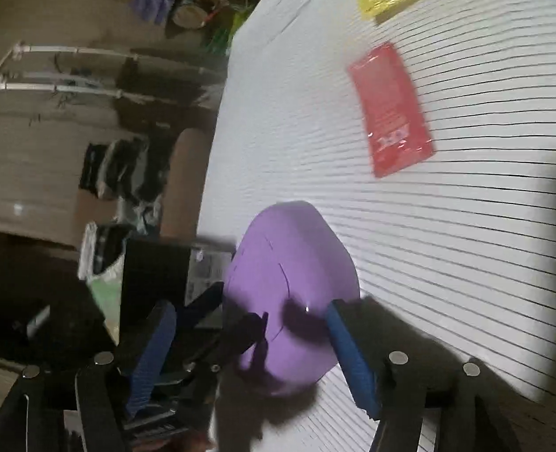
In the real scene, the purple container at (299, 255) and the point at (324, 364) are separated by 6.4 cm, point to point.
Along the optical axis, the point at (324, 364) is offset behind the point at (390, 341) by 2.6 cm.
The actual distance between the point at (173, 129) and the point at (315, 400) is close to 101.0 cm.
The point at (82, 144) is more remote from the camera than the point at (173, 129) by 31.6 cm.
Measured from the camera, the purple container at (299, 255) is 15.4 cm away.
The distance from the camera to the point at (431, 247) is 10.2 cm.
